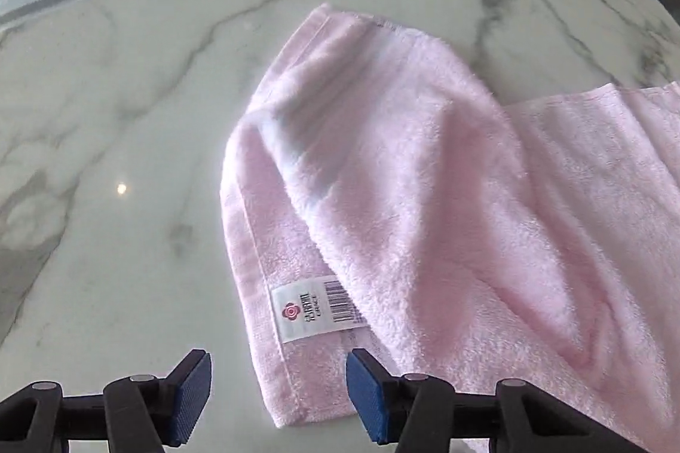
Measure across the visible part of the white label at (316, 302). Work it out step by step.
Actual size ≈ 3.0 cm
Opposite edges: (311, 278), (323, 333)
Apparent size = √((323 − 311)² + (333 − 278)²) = 56 px
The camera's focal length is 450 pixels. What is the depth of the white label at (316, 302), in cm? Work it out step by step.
Distance = focal length × actual size ÷ apparent size = 450 × 3.0 ÷ 56 = 24.1 cm
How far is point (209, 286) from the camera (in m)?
0.233
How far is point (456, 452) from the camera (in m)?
0.195
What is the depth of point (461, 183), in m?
0.232
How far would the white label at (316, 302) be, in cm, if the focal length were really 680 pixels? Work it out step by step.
Distance = focal length × actual size ÷ apparent size = 680 × 3.0 ÷ 56 = 36.4 cm
